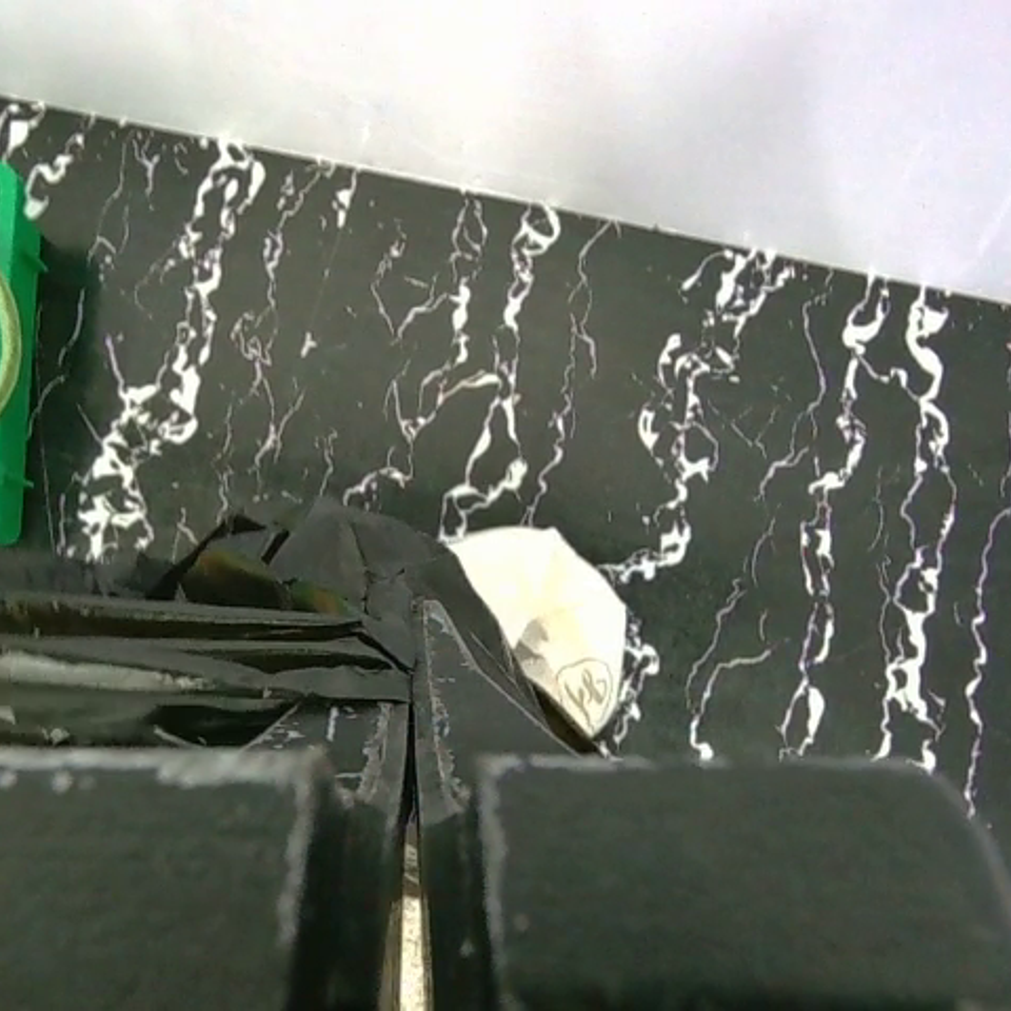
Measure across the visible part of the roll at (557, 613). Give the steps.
Real size ≈ 10.5 cm
Edges: (506, 527), (614, 708)
Size in the image = √((614 − 506)² + (708 − 527)²) = 211 px
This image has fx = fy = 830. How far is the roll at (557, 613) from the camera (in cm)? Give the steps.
Distance from the camera = focal length × real size ÷ size in the image = 830 × 10.5 ÷ 211 = 41.3 cm
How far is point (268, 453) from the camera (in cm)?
53.1
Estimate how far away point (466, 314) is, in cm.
54.2
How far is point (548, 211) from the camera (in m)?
0.55
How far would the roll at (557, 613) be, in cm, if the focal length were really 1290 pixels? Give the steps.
Distance from the camera = focal length × real size ÷ size in the image = 1290 × 10.5 ÷ 211 = 64.2 cm
